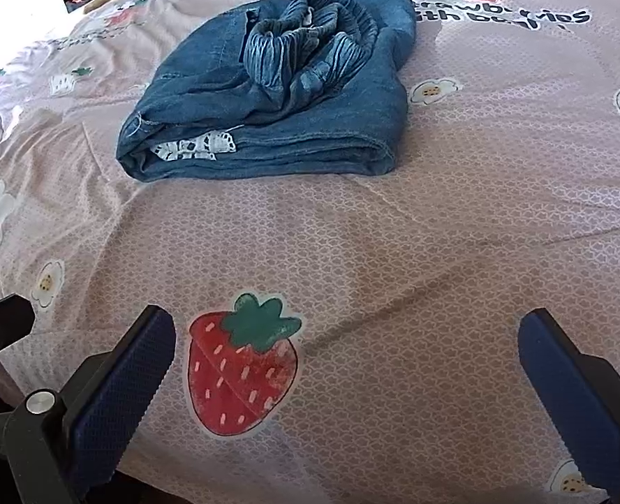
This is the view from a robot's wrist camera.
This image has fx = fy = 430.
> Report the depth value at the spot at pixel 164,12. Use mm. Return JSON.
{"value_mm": 548}
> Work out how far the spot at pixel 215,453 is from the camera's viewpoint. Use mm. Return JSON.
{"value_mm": 180}
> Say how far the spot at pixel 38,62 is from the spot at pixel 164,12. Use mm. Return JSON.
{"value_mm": 252}
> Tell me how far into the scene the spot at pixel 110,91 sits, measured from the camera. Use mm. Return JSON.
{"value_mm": 397}
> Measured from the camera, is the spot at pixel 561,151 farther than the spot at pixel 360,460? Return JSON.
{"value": true}
